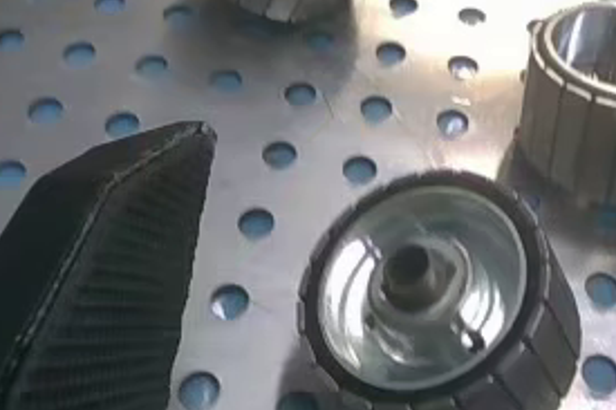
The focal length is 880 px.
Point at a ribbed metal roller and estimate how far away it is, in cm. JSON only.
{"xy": [437, 299], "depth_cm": 11.5}
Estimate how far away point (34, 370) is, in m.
0.060
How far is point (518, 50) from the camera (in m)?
0.183
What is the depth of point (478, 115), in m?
0.170
